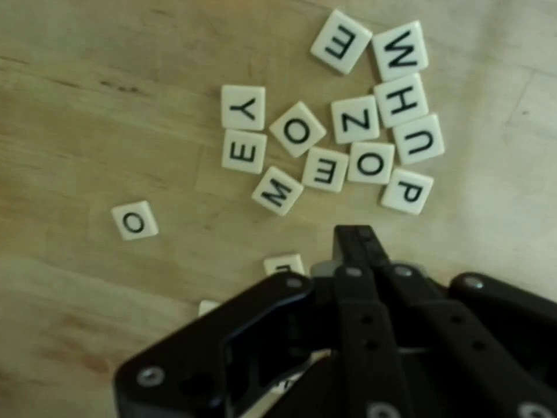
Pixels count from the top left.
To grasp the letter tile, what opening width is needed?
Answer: approx. 0.019 m
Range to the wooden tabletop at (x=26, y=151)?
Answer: approx. 0.209 m
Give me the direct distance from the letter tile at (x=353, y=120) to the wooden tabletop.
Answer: approx. 0.158 m
